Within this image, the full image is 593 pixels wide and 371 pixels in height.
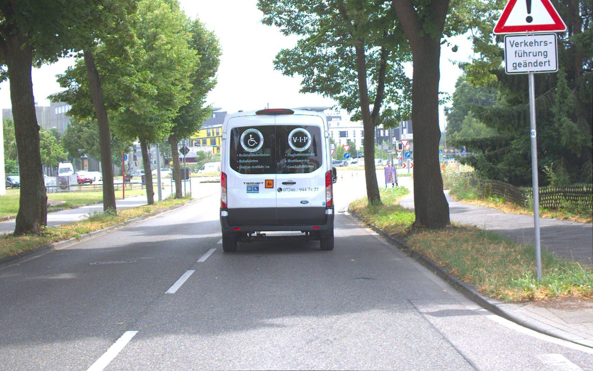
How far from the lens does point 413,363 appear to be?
8.21 m

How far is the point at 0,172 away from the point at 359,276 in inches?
2105

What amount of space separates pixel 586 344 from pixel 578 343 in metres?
0.07

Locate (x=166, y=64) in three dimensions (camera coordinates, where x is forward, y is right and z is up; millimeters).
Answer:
(42847, -5169, 4711)

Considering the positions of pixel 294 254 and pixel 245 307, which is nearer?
pixel 245 307

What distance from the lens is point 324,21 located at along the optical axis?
3365cm

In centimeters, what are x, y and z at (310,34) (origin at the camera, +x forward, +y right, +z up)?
(3381, 52, 466)

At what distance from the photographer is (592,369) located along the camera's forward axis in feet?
25.9

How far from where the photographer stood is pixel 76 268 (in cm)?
1749

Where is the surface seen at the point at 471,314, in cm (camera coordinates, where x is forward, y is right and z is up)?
(1088, 182, -136)

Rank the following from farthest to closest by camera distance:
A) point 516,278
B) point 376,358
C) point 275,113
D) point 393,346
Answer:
point 275,113 → point 516,278 → point 393,346 → point 376,358

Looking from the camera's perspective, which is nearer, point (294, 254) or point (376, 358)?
point (376, 358)

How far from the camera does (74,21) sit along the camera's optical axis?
23.9 metres

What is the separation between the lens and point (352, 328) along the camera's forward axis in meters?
10.1

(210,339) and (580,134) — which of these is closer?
(210,339)

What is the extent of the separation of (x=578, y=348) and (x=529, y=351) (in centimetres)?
51

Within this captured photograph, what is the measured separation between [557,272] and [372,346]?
15.7 feet

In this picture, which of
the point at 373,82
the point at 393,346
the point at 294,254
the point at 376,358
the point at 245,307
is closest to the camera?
the point at 376,358

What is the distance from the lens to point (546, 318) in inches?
403

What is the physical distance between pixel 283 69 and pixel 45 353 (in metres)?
25.6

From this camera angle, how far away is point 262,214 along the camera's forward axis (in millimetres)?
17521

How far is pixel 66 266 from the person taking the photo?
58.9ft

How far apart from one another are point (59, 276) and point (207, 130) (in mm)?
38433
